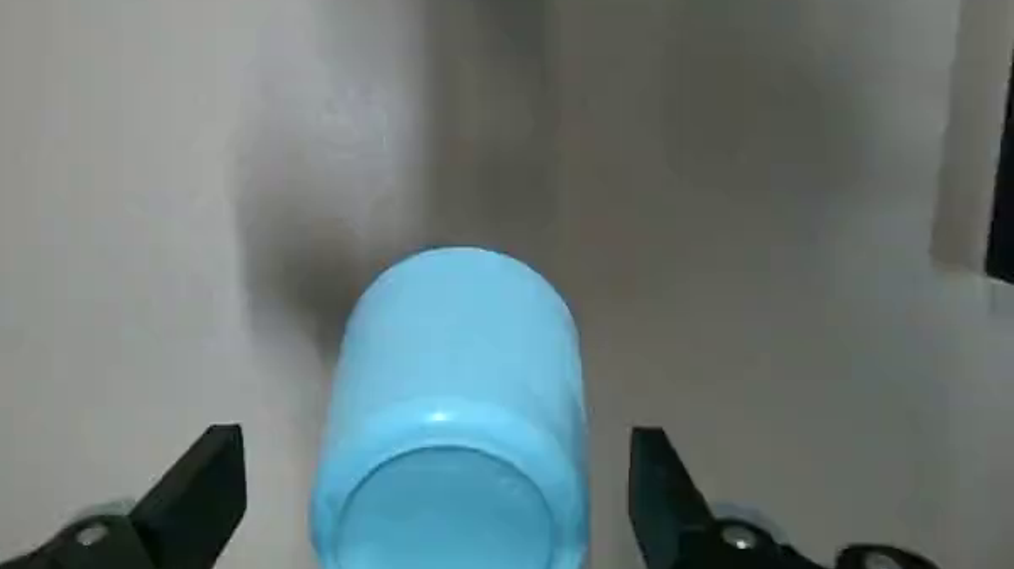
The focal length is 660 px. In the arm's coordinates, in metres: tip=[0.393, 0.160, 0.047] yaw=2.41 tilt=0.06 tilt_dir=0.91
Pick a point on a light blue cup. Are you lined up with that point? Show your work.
Light blue cup: at (453, 446)
Spot straight below the gripper: (441, 439)
Gap right in the image ≈ 0.004 m
Gap up in the image ≈ 0.016 m
Image right, in the arm's axes = (cos(yaw), sin(yaw)) = (cos(2.41), sin(2.41)) = (-0.744, 0.668)
Image up, in the arm's axes = (-sin(yaw), cos(yaw)) = (-0.668, -0.744)
Move = gap right × image right + gap up × image up = 0.004 × (-0.744, 0.668) + 0.016 × (-0.668, -0.744) = (-0.014, -0.009) m
Goal = tip + move = (0.393, 0.160) + (-0.014, -0.009) = (0.379, 0.151) m
Distance to move = √((-0.014)² + (-0.009)²) = 0.017 m
Lined up (within 0.02 m)? 0.017 < 0.02, so yes
